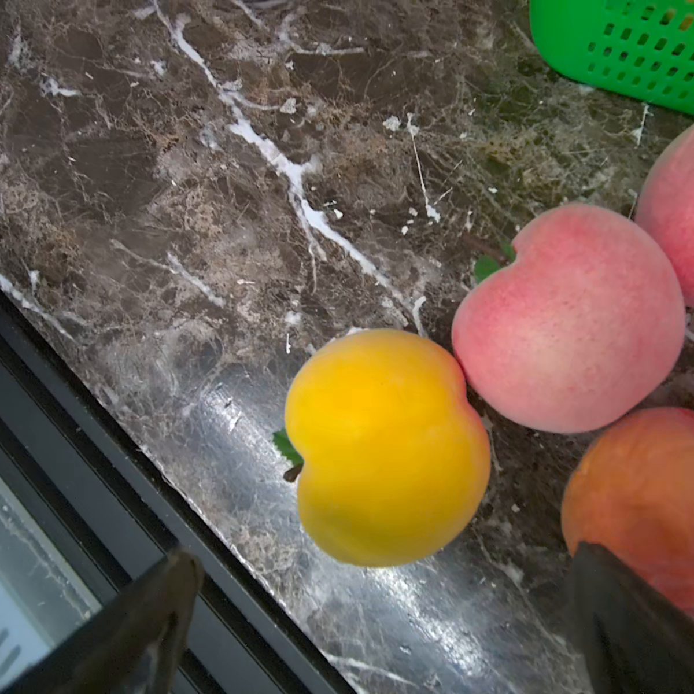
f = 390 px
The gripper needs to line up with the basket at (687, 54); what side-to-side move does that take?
right 12.3 cm
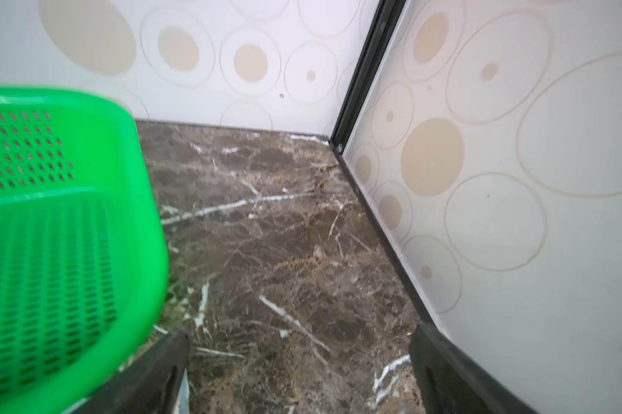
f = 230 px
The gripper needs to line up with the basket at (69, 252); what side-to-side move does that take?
left 22.1 cm
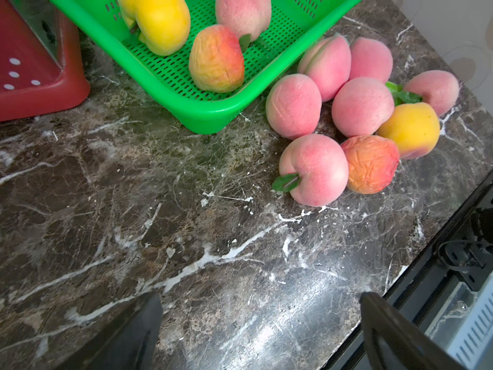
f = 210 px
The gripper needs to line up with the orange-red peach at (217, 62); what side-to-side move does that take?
left 5.0 cm
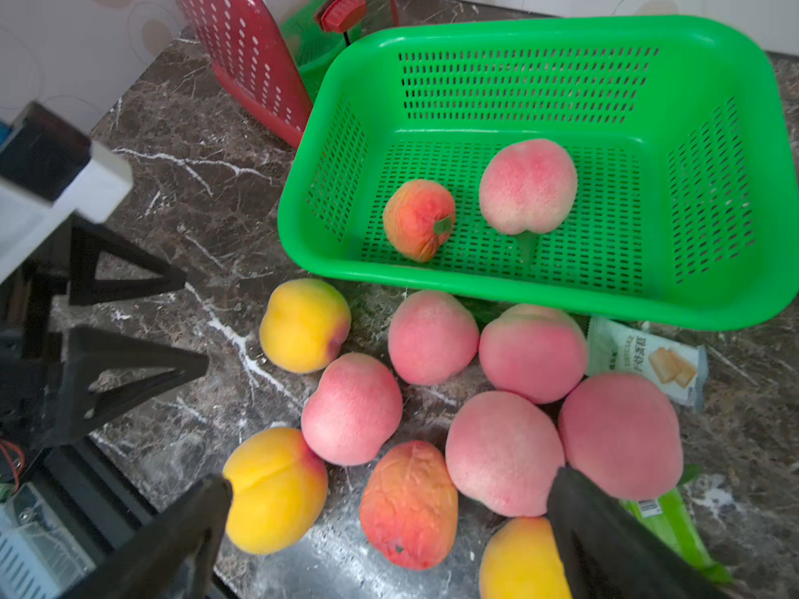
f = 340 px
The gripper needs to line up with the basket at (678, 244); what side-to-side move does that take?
right 25.4 cm
